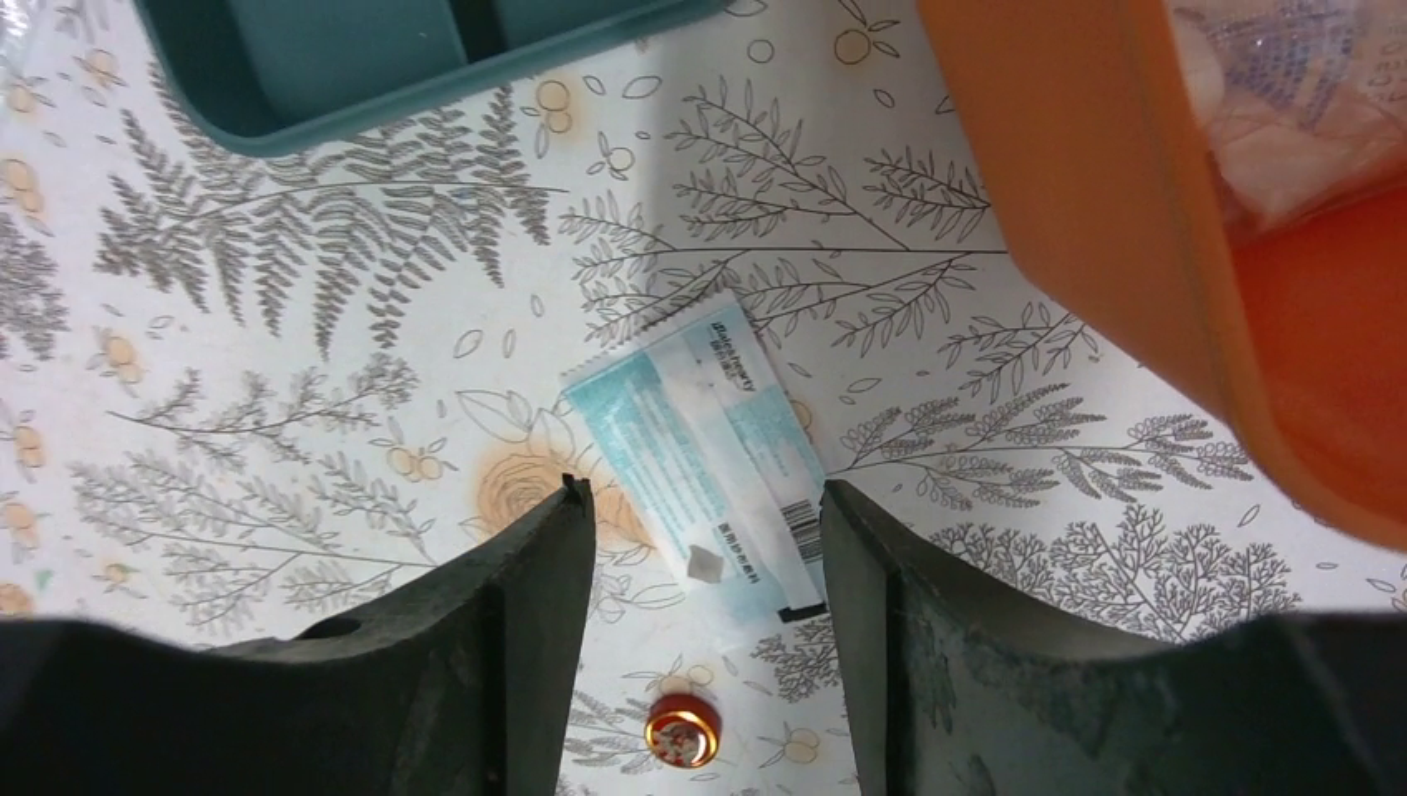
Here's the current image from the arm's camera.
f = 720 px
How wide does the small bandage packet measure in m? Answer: Just about 0.058 metres.
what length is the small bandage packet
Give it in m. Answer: It comes to about 0.099 metres.
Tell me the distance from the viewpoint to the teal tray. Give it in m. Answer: 0.199 metres from the camera.
